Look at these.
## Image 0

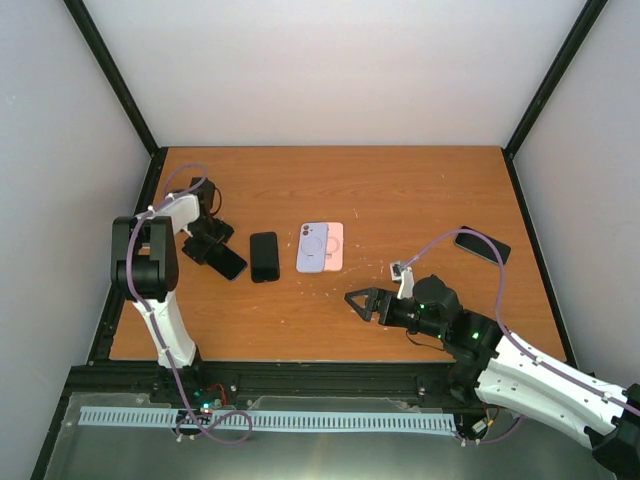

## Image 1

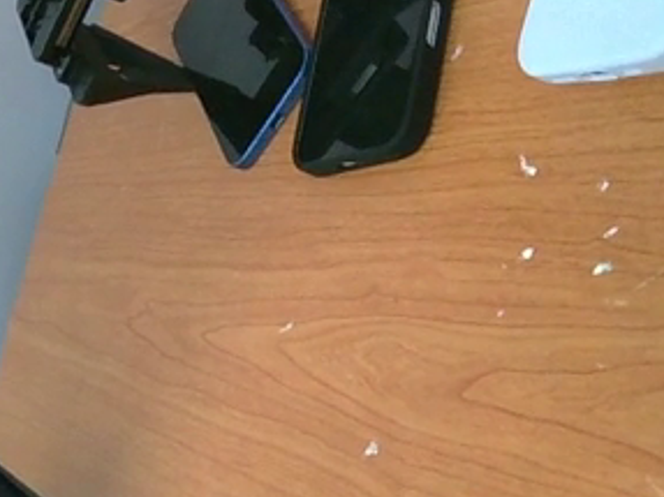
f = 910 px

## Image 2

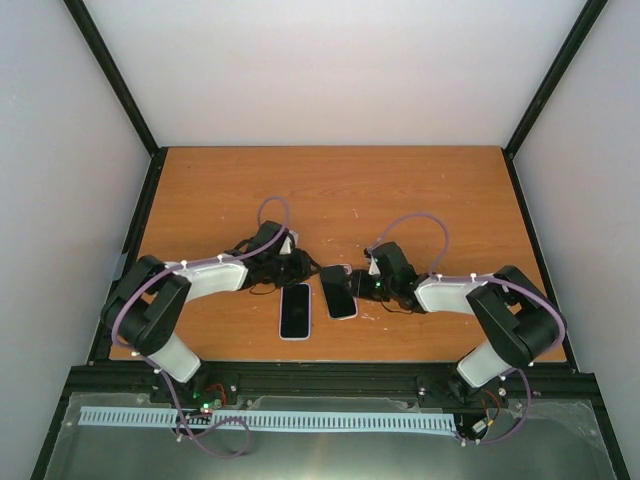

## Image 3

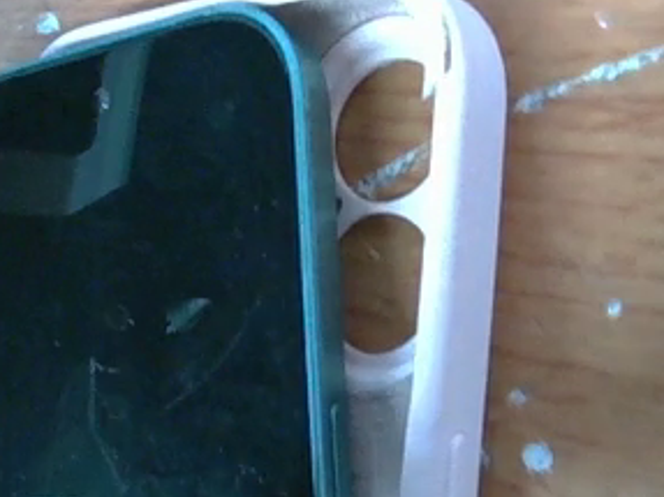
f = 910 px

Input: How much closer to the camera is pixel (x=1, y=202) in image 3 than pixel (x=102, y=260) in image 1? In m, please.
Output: 0.439m.
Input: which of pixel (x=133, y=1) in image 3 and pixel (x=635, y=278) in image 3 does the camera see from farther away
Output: Pixel (x=133, y=1) in image 3.
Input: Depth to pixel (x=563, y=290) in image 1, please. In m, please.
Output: 0.287m.
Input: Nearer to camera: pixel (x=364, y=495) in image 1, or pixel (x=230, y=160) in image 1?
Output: Pixel (x=364, y=495) in image 1.
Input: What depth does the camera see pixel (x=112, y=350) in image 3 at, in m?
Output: 0.110m.
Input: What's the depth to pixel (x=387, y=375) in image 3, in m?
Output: 0.101m.
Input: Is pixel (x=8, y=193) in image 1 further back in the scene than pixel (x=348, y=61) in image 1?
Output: Yes.
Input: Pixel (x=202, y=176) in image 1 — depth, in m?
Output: 0.492m.
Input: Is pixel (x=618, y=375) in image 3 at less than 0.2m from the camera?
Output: Yes.
